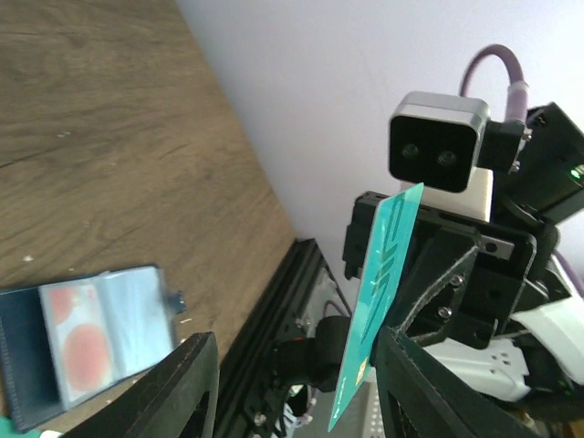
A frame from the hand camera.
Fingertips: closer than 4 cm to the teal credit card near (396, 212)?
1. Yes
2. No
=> 2. No
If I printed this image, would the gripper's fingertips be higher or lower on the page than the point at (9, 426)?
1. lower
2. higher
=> 2. higher
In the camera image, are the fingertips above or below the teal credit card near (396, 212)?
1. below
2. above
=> 1. below
